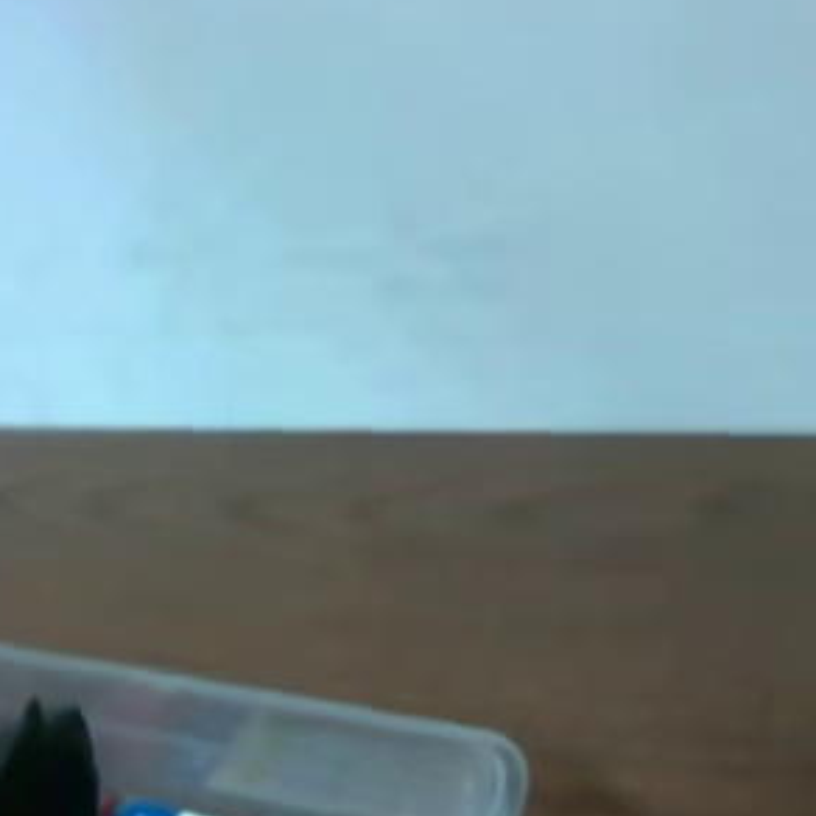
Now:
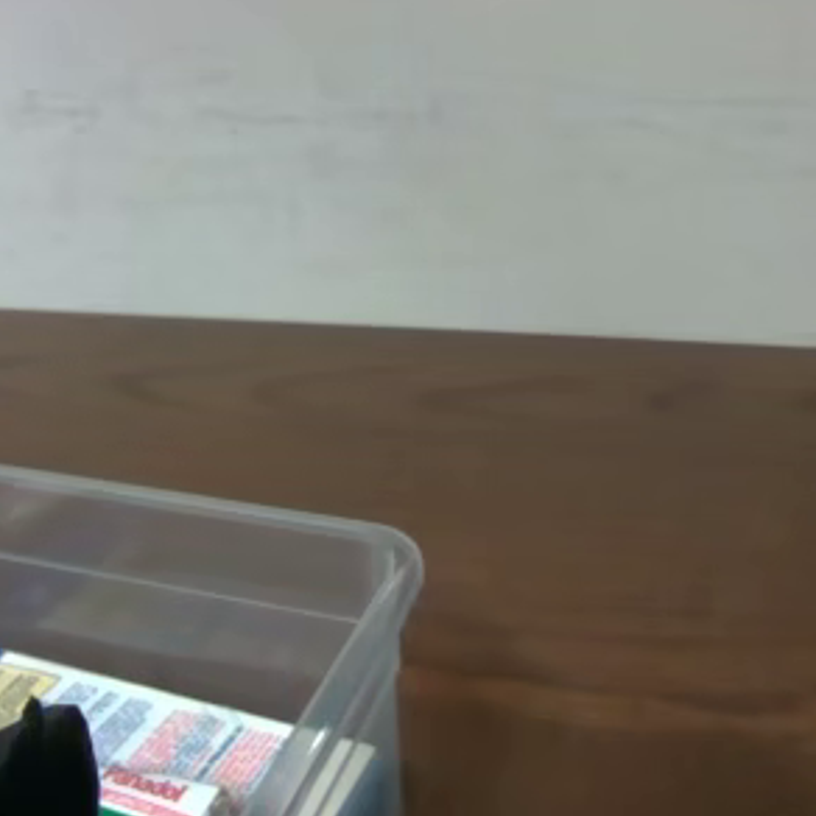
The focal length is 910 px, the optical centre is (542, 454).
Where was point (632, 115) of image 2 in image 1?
[680, 242]
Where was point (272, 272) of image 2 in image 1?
[355, 388]
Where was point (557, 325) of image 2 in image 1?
[619, 425]
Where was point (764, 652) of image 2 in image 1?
out of view
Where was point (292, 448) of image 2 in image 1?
[388, 573]
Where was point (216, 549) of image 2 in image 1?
[354, 742]
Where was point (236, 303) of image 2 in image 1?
[324, 415]
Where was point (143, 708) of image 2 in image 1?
out of view
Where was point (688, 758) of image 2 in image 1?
out of view
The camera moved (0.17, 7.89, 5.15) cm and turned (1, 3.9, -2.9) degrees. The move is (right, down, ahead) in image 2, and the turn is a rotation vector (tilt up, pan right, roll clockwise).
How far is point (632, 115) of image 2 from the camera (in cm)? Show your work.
In image 1: (680, 242)
Lens distortion: small
Corrected for the turn = (680, 242) rotated by (-1, -3.9, 2.9) degrees = (627, 266)
Parallax in y = 266 − 115 = 151 px
Pixels from centre = 266 − 454 = -188 px
Depth = (focal length × move down − pixels from centre × move ahead) ÷ parallax = (910 × 7.89 − (-188) × 5.15) ÷ 151 = (7179.9 − (-968.2)) ÷ 151 = 8148.1 ÷ 151 = 54.0 cm
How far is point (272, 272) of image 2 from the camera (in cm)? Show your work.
In image 1: (355, 388)
Lens distortion: small
Corrected for the turn = (355, 388) rotated by (-1, -3.9, 2.9) degrees = (293, 392)
Parallax in y = 392 − 272 = 120 px
Pixels from centre = 392 − 454 = -62 px
Depth = (focal length × move down − pixels from centre × move ahead) ÷ parallax = (910 × 7.89 − (-62) × 5.15) ÷ 120 = (7179.9 − (-319.3)) ÷ 120 = 7499.2 ÷ 120 = 62.5 cm
